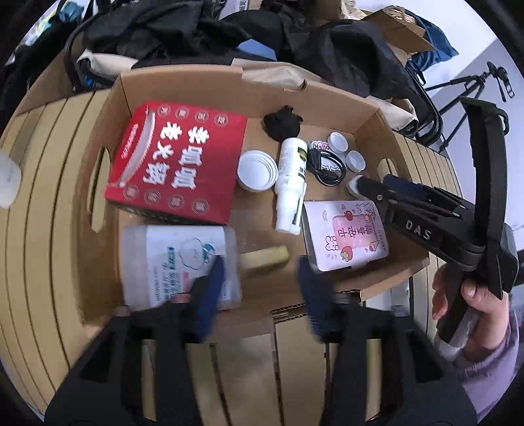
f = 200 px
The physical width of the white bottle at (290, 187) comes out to 2.9 centimeters.
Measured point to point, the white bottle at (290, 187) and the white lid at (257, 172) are 3.3 centimeters apart.
